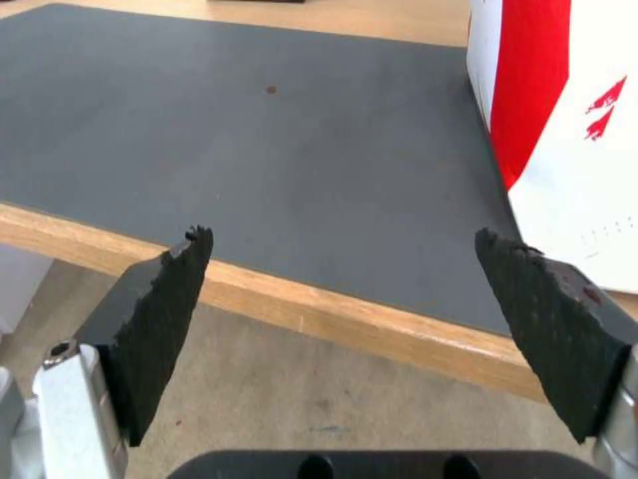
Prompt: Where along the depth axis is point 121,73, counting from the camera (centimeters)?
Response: 44.4 centimeters

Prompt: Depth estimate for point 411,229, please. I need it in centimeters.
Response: 26.6 centimeters

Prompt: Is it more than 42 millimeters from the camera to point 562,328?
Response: yes

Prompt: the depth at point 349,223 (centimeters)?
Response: 27.1 centimeters

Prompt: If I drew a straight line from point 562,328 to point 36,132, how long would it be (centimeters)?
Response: 47.2 centimeters

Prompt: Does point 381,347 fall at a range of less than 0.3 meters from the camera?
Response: yes

